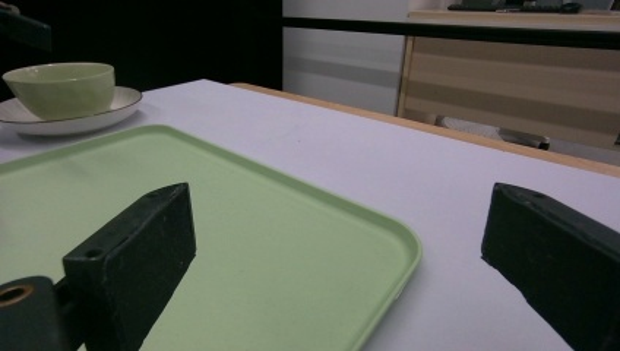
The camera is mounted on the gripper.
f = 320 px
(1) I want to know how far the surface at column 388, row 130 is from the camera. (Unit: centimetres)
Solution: 43.5 cm
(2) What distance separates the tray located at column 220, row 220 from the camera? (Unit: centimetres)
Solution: 25.1 cm
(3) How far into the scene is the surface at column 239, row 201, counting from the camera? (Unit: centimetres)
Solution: 27.5 cm
